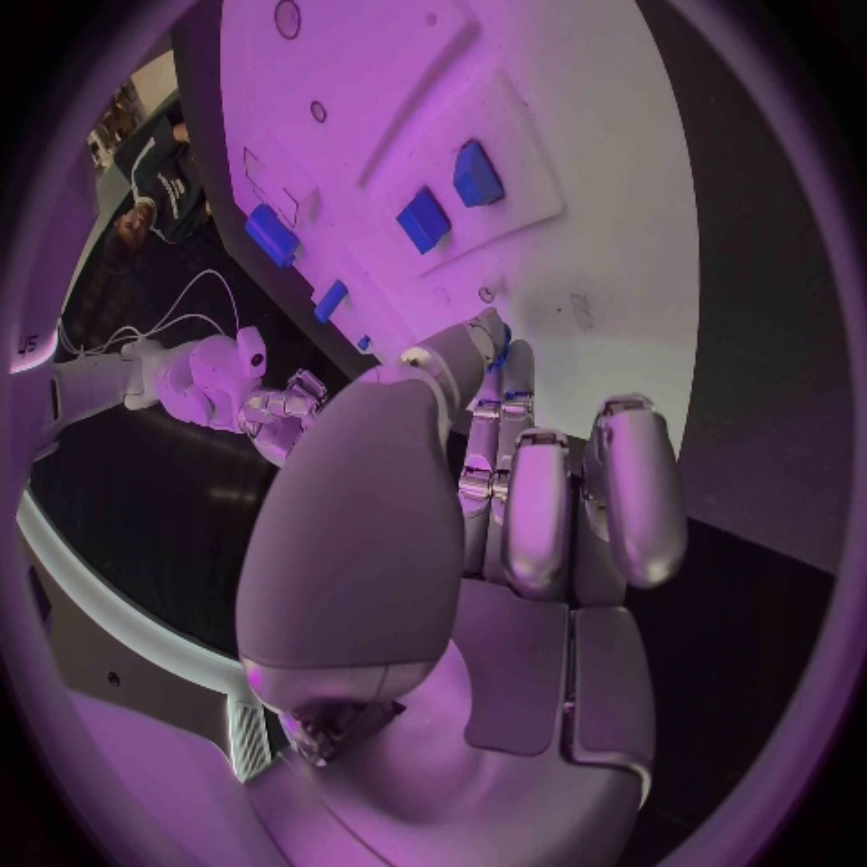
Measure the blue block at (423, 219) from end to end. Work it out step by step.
Real size ≈ 2.0 cm
Edges: (411, 203), (438, 240)
Apparent size = sqrt((438 - 411)^2 + (240 - 203)^2) = 46 px
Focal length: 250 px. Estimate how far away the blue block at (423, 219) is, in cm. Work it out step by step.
Distance from the camera = focal length * real size / apparent size = 250 * 2.0 / 46 = 10.9 cm
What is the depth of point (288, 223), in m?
0.171
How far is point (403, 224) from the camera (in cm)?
11.0
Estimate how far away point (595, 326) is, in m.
0.121
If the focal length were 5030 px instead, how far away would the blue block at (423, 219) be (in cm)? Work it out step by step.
Distance from the camera = focal length * real size / apparent size = 5030 * 2.0 / 46 = 218.7 cm
